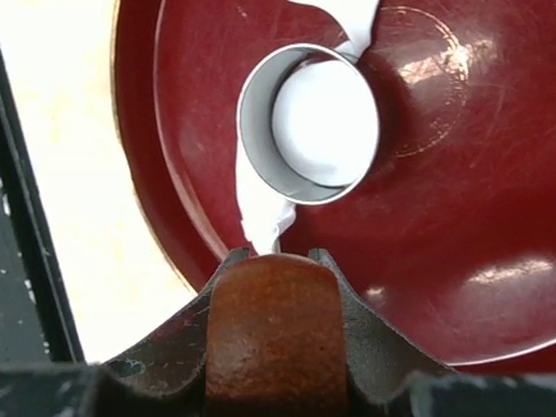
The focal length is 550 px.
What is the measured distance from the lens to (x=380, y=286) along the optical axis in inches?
11.00

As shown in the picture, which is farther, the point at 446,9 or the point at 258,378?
the point at 446,9

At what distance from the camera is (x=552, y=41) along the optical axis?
0.223 metres

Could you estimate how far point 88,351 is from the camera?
0.391 m

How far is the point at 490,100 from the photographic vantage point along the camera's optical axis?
239 mm

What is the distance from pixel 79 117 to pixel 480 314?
0.872ft

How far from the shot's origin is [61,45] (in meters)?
0.352

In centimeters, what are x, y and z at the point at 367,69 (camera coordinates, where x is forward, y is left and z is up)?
(26.0, -4.3, 6.7)

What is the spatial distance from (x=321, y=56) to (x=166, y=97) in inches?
3.93

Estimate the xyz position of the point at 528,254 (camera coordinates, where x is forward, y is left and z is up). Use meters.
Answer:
(0.244, -0.113, -0.021)

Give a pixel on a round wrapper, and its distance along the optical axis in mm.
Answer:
[324, 123], 270 mm

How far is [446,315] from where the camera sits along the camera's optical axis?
0.875ft

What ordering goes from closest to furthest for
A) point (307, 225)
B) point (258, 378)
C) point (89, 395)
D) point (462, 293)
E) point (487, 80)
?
point (89, 395)
point (258, 378)
point (487, 80)
point (462, 293)
point (307, 225)

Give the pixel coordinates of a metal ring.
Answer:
[248,128]

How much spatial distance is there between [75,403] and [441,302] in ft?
0.830

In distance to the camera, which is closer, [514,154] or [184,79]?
[514,154]

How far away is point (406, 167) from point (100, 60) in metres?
0.201

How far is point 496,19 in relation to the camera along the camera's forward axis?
0.231 metres

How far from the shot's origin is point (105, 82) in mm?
341
